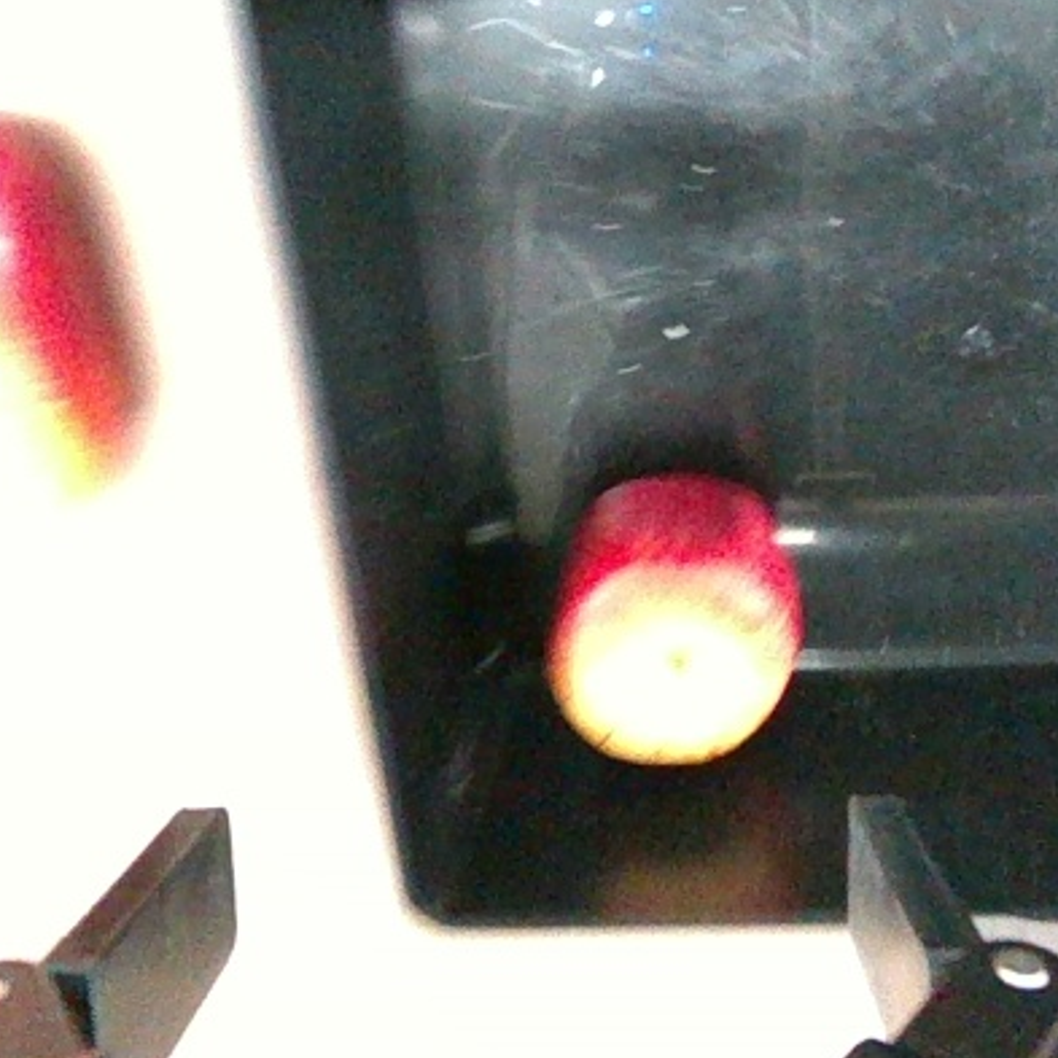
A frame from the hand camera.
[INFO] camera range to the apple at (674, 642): 10.6 inches
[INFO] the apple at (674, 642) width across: 2.5 inches
